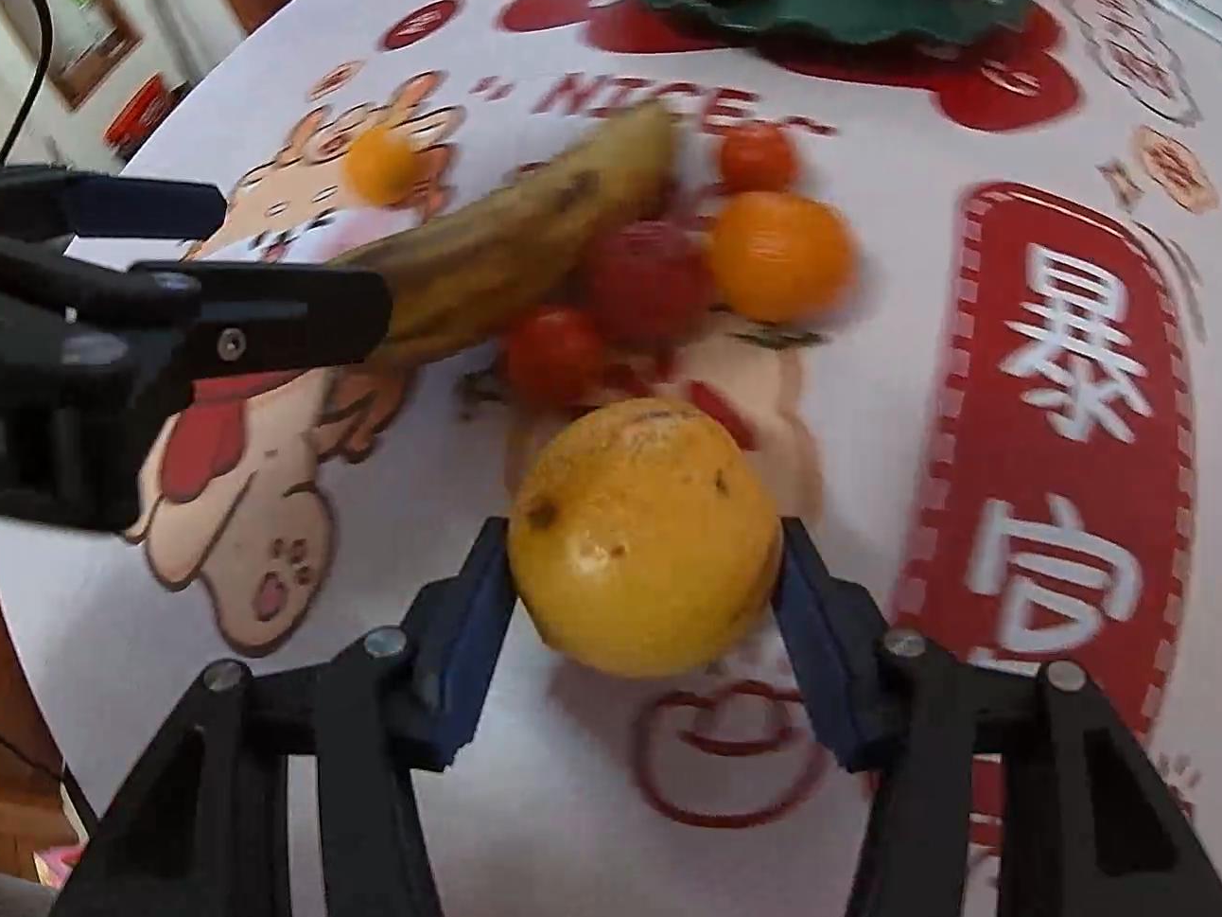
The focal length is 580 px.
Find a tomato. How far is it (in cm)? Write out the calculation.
Pixel: (556, 358)
Edges: (512, 388), (597, 332)
Size in the image = √((597 − 512)² + (388 − 332)²) = 102 px
Physical size ≈ 2.7 cm
Distance from the camera = focal length × physical size / size in the image = 580 × 2.7 / 102 = 15.4 cm
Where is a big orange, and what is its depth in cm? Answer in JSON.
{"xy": [646, 537], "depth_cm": 8.8}
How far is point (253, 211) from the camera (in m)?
0.239
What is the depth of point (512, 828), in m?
0.108
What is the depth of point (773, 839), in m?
0.099
